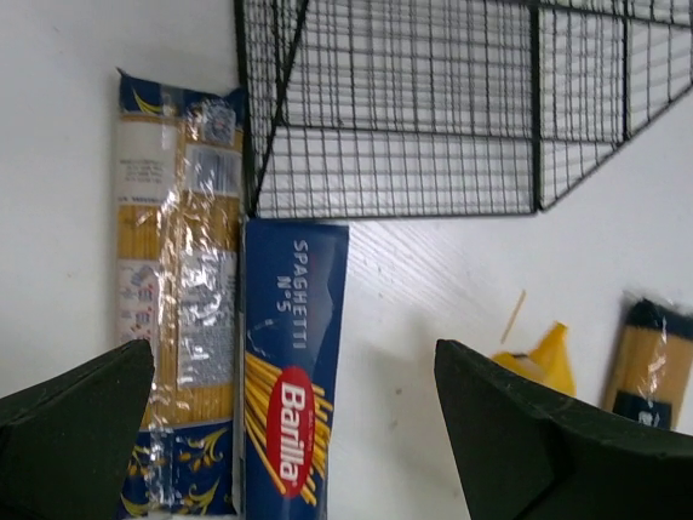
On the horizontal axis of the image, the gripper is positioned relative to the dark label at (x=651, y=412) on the left.
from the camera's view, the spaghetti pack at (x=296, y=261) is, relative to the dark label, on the left.
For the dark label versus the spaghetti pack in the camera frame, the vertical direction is down.
